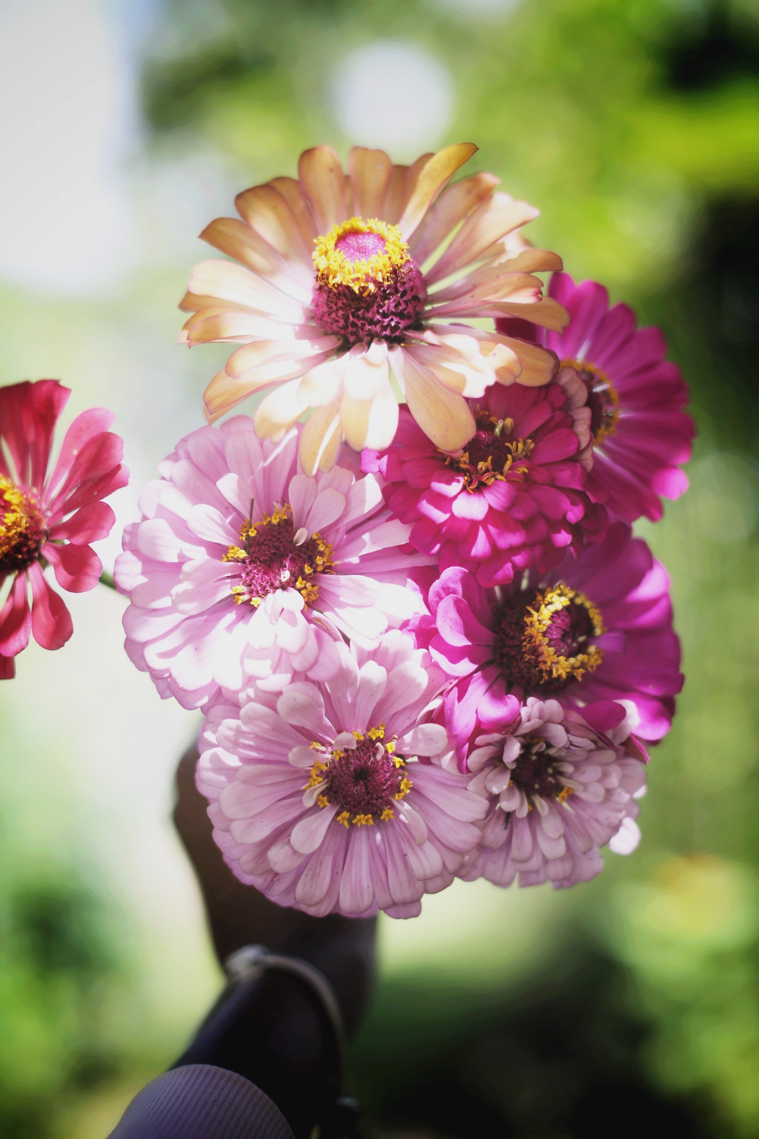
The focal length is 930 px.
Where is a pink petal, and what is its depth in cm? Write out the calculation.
Pixel: (48, 613)
Opposite edges: (34, 563), (58, 647)
Span in the image = sqrt((58 - 34)^2 + (647 - 563)^2) = 87 px
True span ≈ 1.8 cm
Distance = focal length * true span / span in the image = 930 * 1.8 / 87 = 19.2 cm
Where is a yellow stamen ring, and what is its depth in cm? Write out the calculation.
Pixel: (361, 269)
Opposite edges: (314, 266), (407, 246)
Span in the image = sqrt((407 - 314)^2 + (266 - 246)^2) = 95 px
True span ≈ 1.9 cm
Distance = focal length * true span / span in the image = 930 * 1.9 / 95 = 18.6 cm
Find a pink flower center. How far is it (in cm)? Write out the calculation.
Pixel: (366, 282)
Opposite edges: (349, 220), (384, 340)
Span in the image = sqrt((384 - 349)^2 + (340 - 220)^2) = 125 px
True span ≈ 2.6 cm
Distance = focal length * true span / span in the image = 930 * 2.6 / 125 = 19.3 cm
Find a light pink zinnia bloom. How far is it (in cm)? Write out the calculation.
Pixel: (369, 297)
Opposite edges: (185, 331), (560, 267)
Span in the image = sqrt((560 - 185)^2 + (331 - 267)^2) = 380 px
True span ≈ 7.9 cm
Distance = focal length * true span / span in the image = 930 * 7.9 / 380 = 19.3 cm
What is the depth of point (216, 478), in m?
0.19
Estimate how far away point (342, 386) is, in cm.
17.9
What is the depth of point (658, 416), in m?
0.22
